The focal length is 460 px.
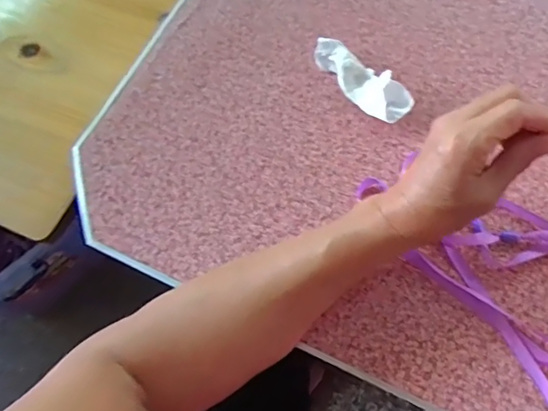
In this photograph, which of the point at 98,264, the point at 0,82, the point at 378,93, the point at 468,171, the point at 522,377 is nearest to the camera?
the point at 468,171

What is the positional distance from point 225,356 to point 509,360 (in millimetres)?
209

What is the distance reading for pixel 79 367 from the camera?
347mm

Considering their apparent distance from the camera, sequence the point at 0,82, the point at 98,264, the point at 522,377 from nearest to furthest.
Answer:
1. the point at 522,377
2. the point at 0,82
3. the point at 98,264

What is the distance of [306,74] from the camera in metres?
0.44

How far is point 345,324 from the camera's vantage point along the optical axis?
0.37 metres

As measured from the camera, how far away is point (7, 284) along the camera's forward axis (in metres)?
1.00

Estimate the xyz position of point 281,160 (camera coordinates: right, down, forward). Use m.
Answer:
(0.011, -0.043, 0.426)

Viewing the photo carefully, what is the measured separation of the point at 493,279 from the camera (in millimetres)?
360

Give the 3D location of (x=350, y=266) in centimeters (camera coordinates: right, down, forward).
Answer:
(5.7, 4.2, 33.2)

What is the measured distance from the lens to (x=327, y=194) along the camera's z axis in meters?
0.41

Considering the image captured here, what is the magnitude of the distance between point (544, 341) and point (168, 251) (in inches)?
12.27

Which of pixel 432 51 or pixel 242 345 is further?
pixel 432 51

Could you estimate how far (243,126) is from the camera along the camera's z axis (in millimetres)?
441

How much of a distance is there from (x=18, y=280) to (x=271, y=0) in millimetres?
797

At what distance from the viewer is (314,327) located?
1.230ft

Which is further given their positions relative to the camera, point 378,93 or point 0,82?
point 0,82

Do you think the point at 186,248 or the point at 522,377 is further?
the point at 186,248

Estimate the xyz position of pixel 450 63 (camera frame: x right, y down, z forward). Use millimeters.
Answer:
(174, -140, 418)

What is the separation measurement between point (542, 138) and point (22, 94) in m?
0.67

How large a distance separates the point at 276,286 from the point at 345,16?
11.05 inches

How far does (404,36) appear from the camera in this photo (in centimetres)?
43.4

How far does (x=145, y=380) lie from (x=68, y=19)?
1.745 feet
